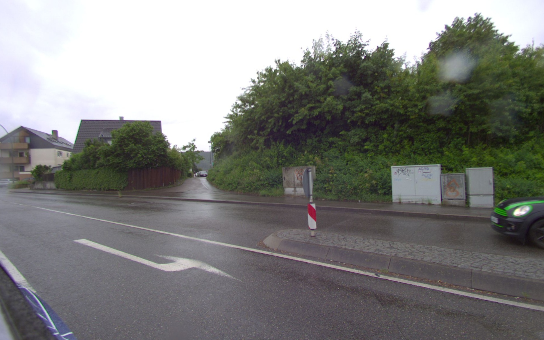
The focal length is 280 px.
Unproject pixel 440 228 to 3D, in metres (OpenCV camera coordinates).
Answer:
(6.73, 2.25, 11.02)

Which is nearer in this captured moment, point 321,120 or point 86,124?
point 321,120

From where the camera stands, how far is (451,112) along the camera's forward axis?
531 inches

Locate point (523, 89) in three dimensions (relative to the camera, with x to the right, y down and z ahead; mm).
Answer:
(12067, -3664, 13345)

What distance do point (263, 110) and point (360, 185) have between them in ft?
24.2

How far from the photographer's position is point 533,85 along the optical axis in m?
13.7

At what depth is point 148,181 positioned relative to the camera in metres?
22.9

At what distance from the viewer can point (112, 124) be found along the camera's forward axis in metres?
39.6

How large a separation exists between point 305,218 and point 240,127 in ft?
33.8

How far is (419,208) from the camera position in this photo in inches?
452

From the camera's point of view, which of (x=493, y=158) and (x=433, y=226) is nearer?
(x=433, y=226)

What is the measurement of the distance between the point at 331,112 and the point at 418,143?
472 cm

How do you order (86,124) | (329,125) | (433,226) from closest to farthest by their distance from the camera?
(433,226), (329,125), (86,124)

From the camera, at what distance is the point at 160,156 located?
23.2 m

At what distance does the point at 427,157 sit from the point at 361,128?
11.8 ft

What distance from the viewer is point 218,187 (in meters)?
21.4

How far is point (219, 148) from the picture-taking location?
111 feet

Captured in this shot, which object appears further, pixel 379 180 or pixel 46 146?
pixel 46 146

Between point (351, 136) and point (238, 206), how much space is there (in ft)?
23.7

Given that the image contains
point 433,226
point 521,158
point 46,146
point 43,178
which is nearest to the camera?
point 433,226

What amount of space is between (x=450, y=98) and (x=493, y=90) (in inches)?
69.2

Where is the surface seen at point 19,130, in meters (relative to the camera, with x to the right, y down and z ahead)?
(-48.04, -7.31, 54.71)

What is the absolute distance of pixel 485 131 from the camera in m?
14.3
